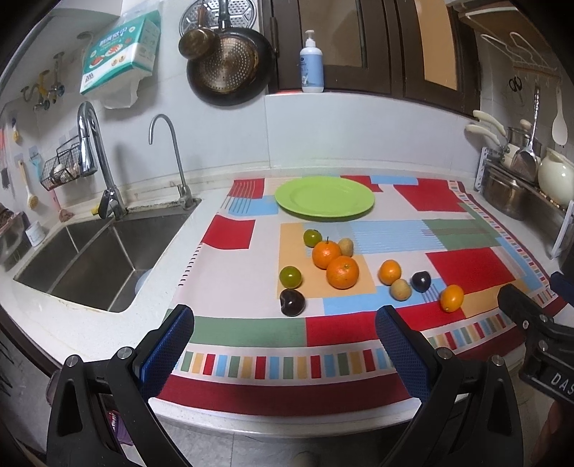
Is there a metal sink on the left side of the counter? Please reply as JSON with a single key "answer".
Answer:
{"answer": "yes"}
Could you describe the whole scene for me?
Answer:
This is a kitchen counter with a colourful patchwork-patterned mat, on which small round fruit-like items and a green plate are laid out. A metal sink with faucets is on the left, pans hang on the white wall near dark cabinets, and a rack of pots and utensils stands on the right. Black robotic gripper fingers show at the lower edges of the view.
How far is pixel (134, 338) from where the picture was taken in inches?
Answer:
8 in
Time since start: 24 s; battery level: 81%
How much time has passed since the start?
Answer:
24 seconds have passed since the start.
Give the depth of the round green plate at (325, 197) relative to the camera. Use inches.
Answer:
19 in
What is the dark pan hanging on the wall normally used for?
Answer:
It is normally used for frying or cooking food on a stove.
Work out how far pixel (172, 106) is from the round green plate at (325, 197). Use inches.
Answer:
19 in
